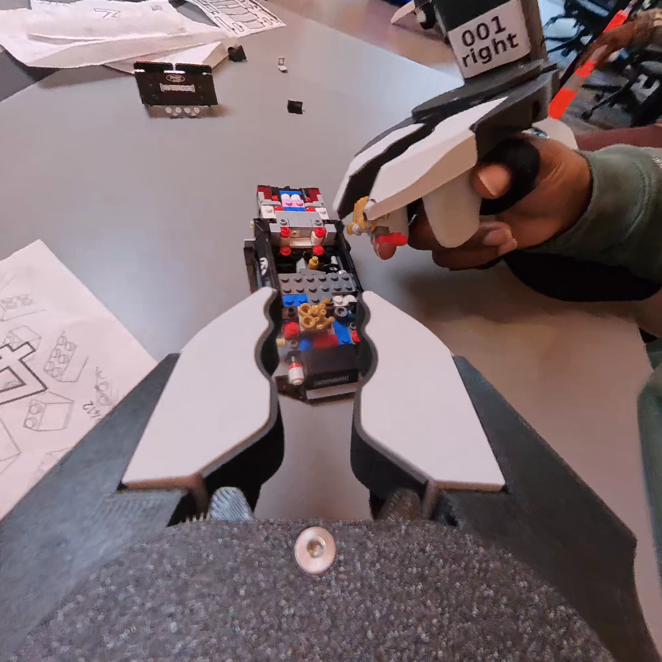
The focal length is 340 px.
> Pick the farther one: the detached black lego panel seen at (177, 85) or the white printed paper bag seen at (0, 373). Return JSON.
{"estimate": "detached black lego panel"}
